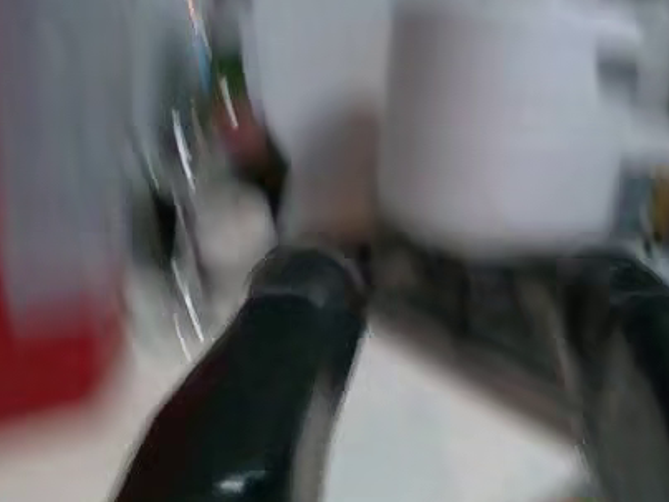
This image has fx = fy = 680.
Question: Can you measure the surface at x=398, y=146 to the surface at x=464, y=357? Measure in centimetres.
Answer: Around 16.1 cm.

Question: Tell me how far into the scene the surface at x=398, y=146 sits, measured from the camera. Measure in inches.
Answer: 18.3 in from the camera.

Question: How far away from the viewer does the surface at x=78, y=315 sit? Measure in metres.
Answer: About 0.307 m.

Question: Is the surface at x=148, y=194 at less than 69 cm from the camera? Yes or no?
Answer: yes

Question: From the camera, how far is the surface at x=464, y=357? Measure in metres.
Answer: That's 0.380 m.

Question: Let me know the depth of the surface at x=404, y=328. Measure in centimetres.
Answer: The surface at x=404, y=328 sits about 41.7 cm away.

